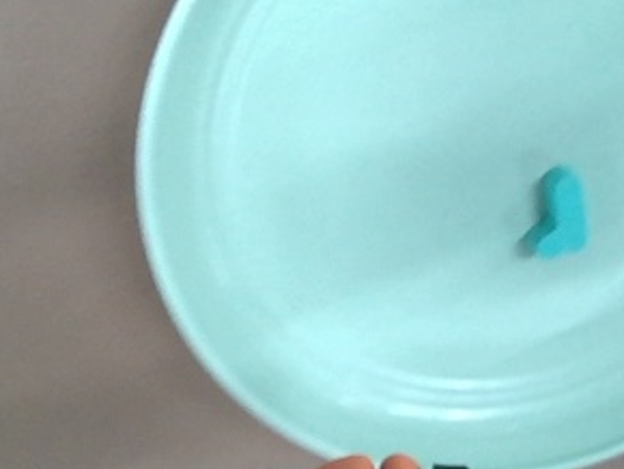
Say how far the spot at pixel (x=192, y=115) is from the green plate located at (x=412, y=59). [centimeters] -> 5.9 centimeters
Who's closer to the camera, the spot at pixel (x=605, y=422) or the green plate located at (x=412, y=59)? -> the green plate located at (x=412, y=59)
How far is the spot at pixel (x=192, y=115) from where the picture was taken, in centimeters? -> 21.1 centimeters
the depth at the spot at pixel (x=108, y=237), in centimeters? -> 24.2 centimeters
